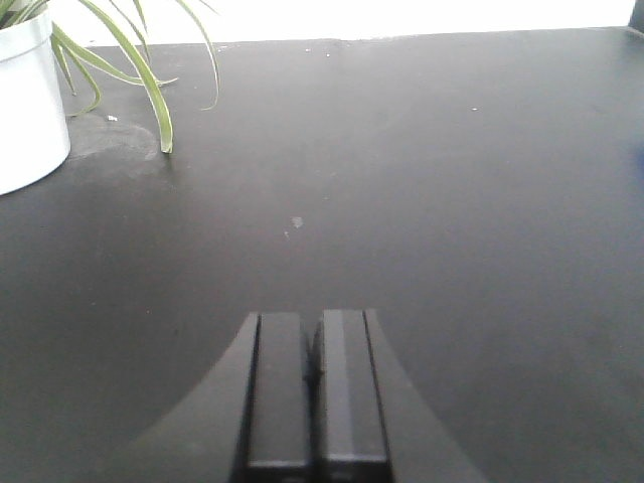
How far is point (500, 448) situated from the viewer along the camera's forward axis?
0.231 meters

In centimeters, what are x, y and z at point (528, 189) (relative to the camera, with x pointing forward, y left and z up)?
(40.2, -17.7, 2.7)

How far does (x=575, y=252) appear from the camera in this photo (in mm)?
339

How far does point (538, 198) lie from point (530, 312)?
129 millimetres

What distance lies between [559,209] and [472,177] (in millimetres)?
73

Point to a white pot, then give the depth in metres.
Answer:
[24,102], 0.401 metres

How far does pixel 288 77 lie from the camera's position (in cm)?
63.4

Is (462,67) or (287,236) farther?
(462,67)

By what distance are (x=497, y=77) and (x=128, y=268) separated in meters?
0.485

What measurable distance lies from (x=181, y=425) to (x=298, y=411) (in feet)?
0.068

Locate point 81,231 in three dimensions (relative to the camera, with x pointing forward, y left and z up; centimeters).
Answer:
(38.0, 17.6, -0.7)

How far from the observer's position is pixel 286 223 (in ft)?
1.241

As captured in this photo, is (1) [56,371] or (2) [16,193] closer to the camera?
(1) [56,371]

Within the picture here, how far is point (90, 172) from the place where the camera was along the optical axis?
452mm

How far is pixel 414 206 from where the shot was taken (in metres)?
0.390

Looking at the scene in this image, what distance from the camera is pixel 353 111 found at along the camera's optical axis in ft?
1.775

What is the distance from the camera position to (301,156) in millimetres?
464

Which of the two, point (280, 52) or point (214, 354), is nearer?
point (214, 354)
